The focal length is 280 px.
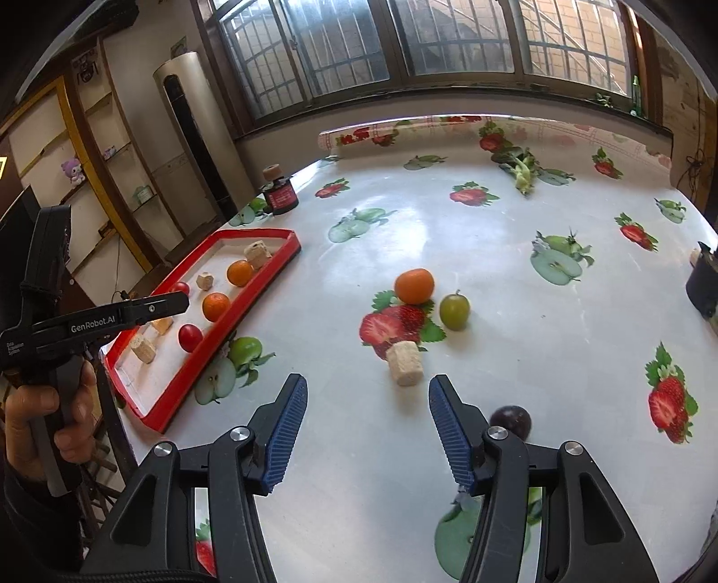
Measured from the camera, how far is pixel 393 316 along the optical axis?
0.802ft

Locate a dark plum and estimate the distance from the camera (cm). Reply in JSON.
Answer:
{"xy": [512, 421], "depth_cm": 13.8}

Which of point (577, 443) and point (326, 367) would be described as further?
point (326, 367)

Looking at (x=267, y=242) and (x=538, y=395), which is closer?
(x=538, y=395)

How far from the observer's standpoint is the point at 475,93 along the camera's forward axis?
0.90 meters

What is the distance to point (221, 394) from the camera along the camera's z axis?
0.745ft

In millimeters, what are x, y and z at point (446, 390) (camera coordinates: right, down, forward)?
(31, 32, 100)

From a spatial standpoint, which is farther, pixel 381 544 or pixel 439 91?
pixel 439 91

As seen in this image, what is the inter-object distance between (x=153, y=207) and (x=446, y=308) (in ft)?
7.25

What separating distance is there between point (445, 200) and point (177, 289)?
0.41 meters

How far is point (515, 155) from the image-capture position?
38.4cm

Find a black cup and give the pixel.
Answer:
[704, 282]

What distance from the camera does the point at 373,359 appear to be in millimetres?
219

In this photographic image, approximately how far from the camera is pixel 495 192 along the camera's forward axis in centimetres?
35.8

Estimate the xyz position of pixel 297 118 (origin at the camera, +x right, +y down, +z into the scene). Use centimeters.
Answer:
(-43.6, -121.4, 142.0)

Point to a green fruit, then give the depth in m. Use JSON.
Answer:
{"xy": [455, 311], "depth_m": 0.208}

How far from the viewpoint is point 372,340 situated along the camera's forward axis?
0.23 m

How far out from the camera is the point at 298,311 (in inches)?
11.02

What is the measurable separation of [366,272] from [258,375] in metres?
0.15

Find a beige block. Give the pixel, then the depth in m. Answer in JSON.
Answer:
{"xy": [405, 363], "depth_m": 0.183}

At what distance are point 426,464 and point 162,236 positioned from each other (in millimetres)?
2282
